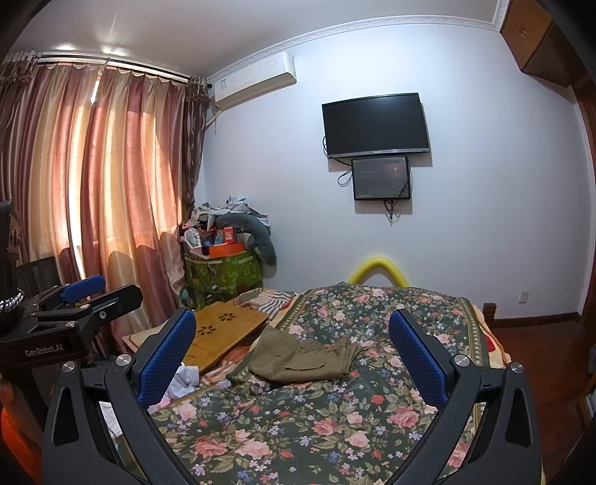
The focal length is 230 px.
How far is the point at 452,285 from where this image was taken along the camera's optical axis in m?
1.37

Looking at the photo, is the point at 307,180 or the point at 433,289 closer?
the point at 433,289

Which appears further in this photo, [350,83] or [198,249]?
[198,249]

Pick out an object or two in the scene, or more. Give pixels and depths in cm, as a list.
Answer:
- pants [302, 360]: 56.9 cm

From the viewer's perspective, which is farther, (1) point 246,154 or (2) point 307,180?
(1) point 246,154

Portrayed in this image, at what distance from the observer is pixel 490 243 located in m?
1.18

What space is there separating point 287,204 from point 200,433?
170.8cm

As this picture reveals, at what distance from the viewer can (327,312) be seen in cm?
87.4

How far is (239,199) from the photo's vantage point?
201.1 cm

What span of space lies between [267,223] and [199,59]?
180.9 centimetres

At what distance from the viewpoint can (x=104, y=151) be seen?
120.5cm

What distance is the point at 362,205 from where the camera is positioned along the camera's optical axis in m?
1.59

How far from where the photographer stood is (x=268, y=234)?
75.58 inches

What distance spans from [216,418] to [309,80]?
213.3cm

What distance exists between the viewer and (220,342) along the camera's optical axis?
2.616 ft

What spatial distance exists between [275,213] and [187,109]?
1.45 metres

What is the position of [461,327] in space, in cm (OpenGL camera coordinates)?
(54.1, -25.6, -55.3)

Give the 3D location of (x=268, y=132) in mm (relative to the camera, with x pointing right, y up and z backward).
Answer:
(-205, 995, -1819)
